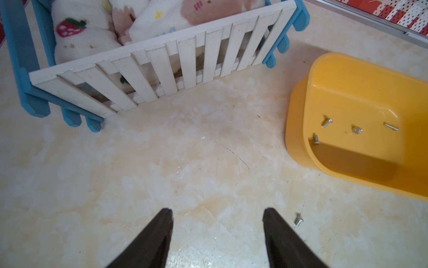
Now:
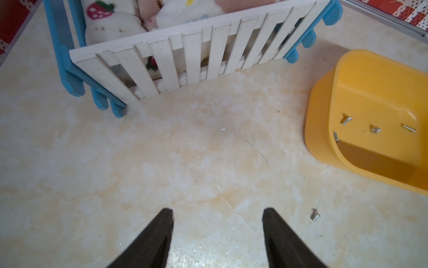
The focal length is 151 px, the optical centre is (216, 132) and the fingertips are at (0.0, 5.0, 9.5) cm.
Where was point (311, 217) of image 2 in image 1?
[295, 222]
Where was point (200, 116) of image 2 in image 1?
[179, 126]
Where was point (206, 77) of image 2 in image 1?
[184, 86]
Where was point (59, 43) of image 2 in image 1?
[19, 66]
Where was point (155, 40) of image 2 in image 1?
[116, 57]
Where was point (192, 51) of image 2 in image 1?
[161, 64]
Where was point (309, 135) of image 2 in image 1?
[289, 139]
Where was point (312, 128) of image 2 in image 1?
[291, 133]
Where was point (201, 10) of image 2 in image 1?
[169, 23]
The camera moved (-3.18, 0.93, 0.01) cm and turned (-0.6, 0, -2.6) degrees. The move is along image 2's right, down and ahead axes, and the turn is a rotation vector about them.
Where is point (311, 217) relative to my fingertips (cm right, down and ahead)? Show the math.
Match in image 1: (295, 222)
Lens distortion: small
Without the rotation = (295, 222) rotated by (0.6, 0, 2.6) degrees = (290, 223)
Parallax in x = 290 − 311 = -21 px
Pixels from centre = 290 − 216 = 74 px
Depth = (focal length × move right − pixels from centre × move ahead) ÷ parallax = (151 × (-3.18) − 74 × 0.01) ÷ (-21) = (-480.18 − 0.74) ÷ (-21) = -480.92 ÷ (-21) = 22.9 cm
Right of the camera ≈ 14.6 cm
Down from the camera ≈ 12.2 cm
Offset = (right, down, depth) − fingertips = (14.6, 12.2, 22.9) − (0.0, 5.0, 9.5) = (14.6, 7.2, 13.4) cm
Would closing now pinch that exact spot? no
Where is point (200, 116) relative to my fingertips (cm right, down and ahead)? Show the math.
Match in image 1: (179, 126)
Lens distortion: small
Without the rotation = (179, 126) rotated by (0.6, 0, 2.6) degrees = (179, 123)
Parallax in x = 179 − 200 = -21 px
Pixels from centre = 179 − 216 = -37 px
Depth = (focal length × move right − pixels from centre × move ahead) ÷ parallax = (151 × (-3.18) − (-37) × 0.01) ÷ (-21) = (-480.18 − (-0.37)) ÷ (-21) = -479.81 ÷ (-21) = 22.8 cm
Right of the camera = (x − centre x) × depth ÷ focal length = (200 − 216) × 22.8 ÷ 151 = -2.4 cm
Down from the camera = (y − centre y) × depth ÷ focal length = (116 − 132) × 22.8 ÷ 151 = -2.4 cm
Offset = (right, down, depth) − fingertips = (-2.4, -2.4, 22.8) − (0.0, 5.0, 9.5) = (-2.4, -7.4, 13.3) cm
Would closing now pinch that exact spot? no
